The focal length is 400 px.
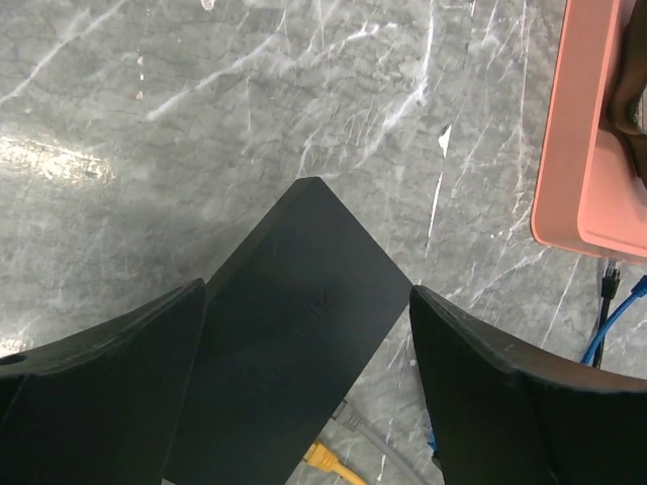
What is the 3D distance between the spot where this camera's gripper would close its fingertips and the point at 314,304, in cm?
6.3

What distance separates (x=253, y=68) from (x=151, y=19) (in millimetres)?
52

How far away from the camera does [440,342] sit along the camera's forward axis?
0.358ft

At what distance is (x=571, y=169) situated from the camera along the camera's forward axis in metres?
0.32

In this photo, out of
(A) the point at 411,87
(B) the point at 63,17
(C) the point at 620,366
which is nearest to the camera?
(B) the point at 63,17

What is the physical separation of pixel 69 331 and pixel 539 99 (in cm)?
37.6

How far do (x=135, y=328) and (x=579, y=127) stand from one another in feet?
1.18

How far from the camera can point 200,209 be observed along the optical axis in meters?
0.20

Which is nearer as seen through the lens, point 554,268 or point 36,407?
point 36,407

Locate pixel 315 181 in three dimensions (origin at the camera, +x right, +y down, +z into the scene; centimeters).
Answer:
(-0.3, -3.3, 20.6)

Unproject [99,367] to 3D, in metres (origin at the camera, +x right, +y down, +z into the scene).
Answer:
(-0.045, 0.025, 0.079)

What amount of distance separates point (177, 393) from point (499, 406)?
92mm

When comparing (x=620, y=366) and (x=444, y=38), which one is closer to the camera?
(x=444, y=38)

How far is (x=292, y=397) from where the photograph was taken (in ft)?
0.69

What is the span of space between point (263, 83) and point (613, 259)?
40.9 centimetres

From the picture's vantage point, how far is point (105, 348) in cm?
8.4

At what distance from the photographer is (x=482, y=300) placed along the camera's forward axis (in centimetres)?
31.8

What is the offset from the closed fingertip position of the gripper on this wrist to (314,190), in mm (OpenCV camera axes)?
(2, -46, 57)

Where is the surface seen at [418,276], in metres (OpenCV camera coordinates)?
(0.068, 0.022, 0.281)

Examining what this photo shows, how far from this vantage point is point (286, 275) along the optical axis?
0.20 m

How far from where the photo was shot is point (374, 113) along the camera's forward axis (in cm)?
25.1

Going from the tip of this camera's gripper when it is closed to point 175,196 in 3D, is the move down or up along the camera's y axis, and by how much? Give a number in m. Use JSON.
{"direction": "up", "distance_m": 0.042}

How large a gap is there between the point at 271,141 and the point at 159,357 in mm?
142

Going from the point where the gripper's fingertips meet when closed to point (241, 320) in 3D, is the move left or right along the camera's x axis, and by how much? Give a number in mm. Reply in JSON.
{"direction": "left", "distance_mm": 33}

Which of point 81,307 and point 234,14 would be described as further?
point 234,14

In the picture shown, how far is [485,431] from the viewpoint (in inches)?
3.10

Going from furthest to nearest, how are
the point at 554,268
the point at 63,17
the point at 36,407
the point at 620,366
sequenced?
the point at 620,366, the point at 554,268, the point at 63,17, the point at 36,407
